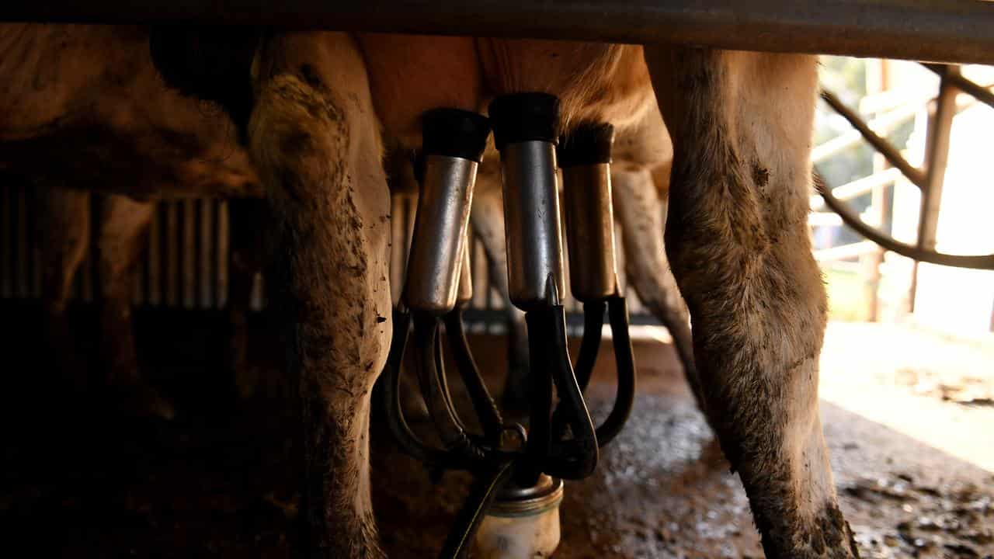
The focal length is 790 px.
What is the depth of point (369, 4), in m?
1.272
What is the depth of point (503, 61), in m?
1.693
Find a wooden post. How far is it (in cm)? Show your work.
Pixel: (934, 169)
Endpoints: (912, 310), (950, 66)
Apparent span = √((950 − 912)² + (310 − 66)²) = 247 px
True span ≈ 70.0 cm
Depth = focal length × true span / apparent span = 790 × 70.0 / 247 = 223.9 cm
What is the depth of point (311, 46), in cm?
158.5
